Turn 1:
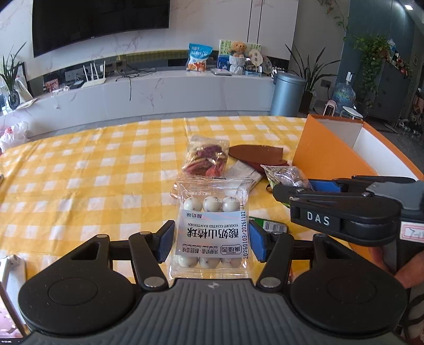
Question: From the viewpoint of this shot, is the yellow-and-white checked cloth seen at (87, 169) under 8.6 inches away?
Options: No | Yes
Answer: No

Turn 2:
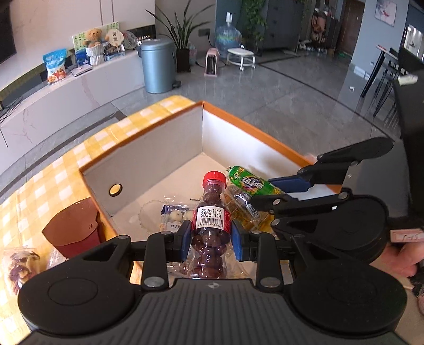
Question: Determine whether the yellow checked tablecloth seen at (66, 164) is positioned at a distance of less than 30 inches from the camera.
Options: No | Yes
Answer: Yes

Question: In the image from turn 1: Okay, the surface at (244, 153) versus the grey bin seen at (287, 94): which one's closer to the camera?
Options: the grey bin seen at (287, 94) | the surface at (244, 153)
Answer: the surface at (244, 153)

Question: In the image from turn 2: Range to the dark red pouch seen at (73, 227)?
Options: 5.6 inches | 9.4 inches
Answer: 9.4 inches

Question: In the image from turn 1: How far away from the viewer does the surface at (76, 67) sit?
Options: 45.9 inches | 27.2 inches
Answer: 45.9 inches

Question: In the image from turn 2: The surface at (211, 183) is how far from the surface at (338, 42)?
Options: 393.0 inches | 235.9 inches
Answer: 235.9 inches

